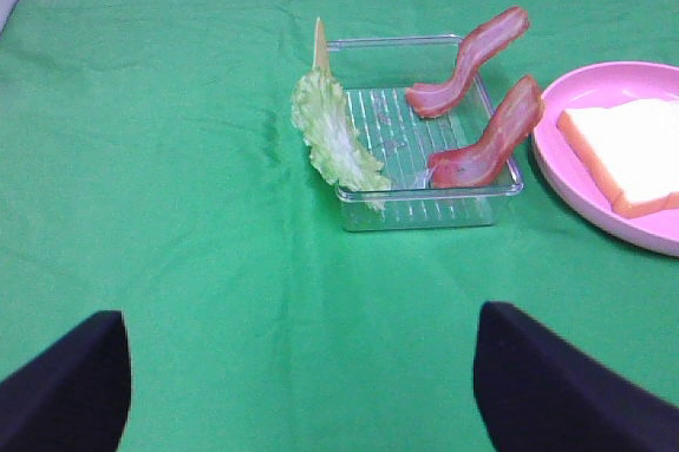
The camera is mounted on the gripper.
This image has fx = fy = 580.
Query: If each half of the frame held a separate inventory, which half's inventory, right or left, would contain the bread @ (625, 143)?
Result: right
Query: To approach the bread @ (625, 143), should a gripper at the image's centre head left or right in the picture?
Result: right
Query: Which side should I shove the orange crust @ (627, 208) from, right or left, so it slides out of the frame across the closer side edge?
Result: left
